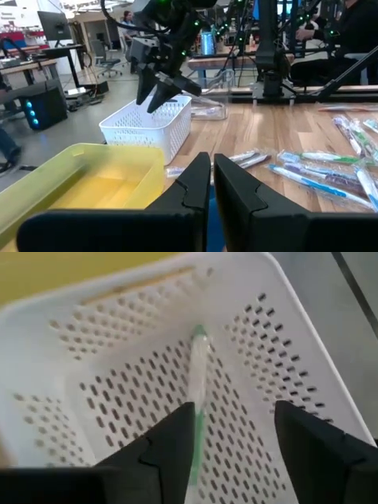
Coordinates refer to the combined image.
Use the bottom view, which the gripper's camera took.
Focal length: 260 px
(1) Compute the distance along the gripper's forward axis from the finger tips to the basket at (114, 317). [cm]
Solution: 4.6cm
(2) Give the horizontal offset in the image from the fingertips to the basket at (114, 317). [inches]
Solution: left by 2.6in
